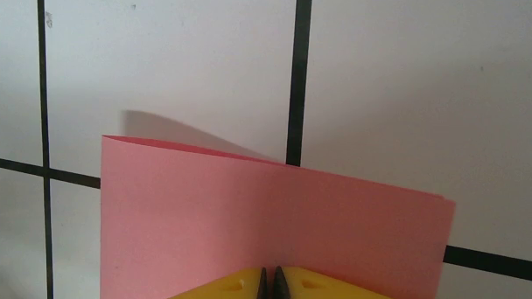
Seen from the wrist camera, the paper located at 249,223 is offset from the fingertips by 0.006m to the left.
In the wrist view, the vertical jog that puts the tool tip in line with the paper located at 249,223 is 0.018m up.
